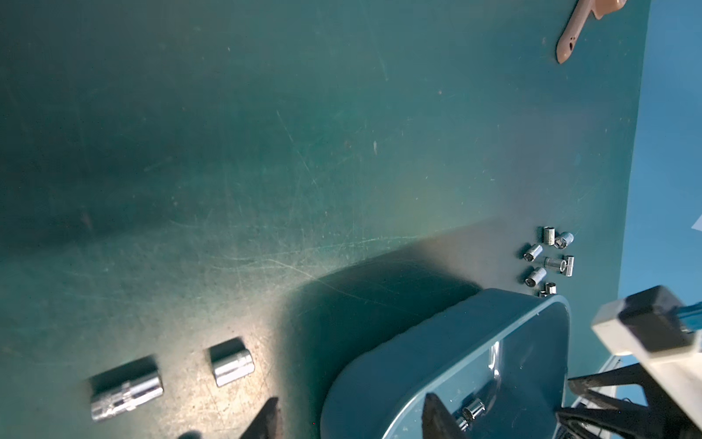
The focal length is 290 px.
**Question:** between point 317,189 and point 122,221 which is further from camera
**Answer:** point 317,189

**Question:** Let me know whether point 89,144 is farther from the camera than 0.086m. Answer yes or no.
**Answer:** yes

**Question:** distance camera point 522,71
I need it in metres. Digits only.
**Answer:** 0.279

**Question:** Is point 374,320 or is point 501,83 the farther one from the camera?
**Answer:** point 501,83

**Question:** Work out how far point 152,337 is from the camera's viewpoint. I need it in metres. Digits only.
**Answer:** 0.137

